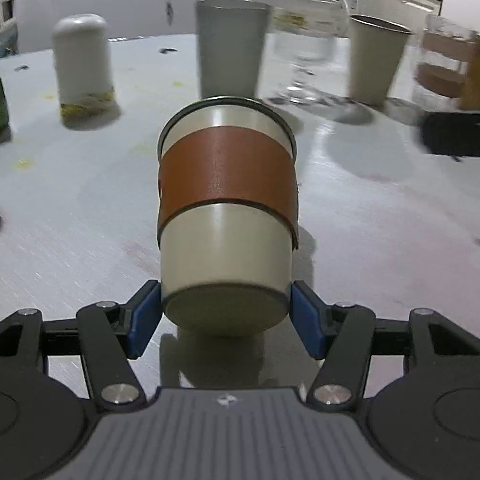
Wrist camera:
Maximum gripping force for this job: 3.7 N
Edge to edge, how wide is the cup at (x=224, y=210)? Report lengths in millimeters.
~56 millimeters
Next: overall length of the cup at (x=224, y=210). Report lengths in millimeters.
~107 millimeters
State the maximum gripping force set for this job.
3.7 N
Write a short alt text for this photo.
Gripper holding a banded cup
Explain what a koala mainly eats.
A koala mainly eats eucalyptus leaves.
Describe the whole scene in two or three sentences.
A black gripper with blue fingertips holds a tilted cream cup with a brown band above a pale tabletop. Several other cups and clear glasses stand farther back, along with a white bottle-like object on the left. The tabletop has a few dark and yellowish marks.
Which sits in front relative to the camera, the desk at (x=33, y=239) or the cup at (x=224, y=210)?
the cup
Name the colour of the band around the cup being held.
Brown
